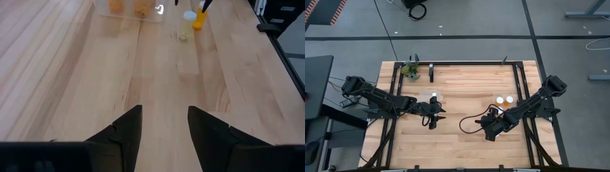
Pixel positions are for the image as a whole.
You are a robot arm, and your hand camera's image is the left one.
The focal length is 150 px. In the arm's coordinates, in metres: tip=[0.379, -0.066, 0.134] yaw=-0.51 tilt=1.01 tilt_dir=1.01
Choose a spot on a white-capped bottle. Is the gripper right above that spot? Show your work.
White-capped bottle: at (189, 16)
Spot straight below the gripper: (153, 160)
Gap right in the picture ≈ 0.067 m
Gap up in the picture ≈ 0.254 m
Picture right, in the arm's axes = (cos(yaw), sin(yaw)) = (cos(-0.51), sin(-0.51)) = (0.873, -0.488)
Picture up, in the arm's axes = (-sin(yaw), cos(yaw)) = (0.488, 0.873)
Move = gap right × picture right + gap up × picture up = 0.067 × (0.873, -0.488) + 0.254 × (0.488, 0.873) = (0.182, 0.189) m
Goal = tip + move = (0.379, -0.066) + (0.182, 0.189) = (0.561, 0.123) m
Length of the move = √(0.182² + 0.189²) = 0.262 m
Lined up (within 0.02 m)? 0.262 ≥ 0.02, so no
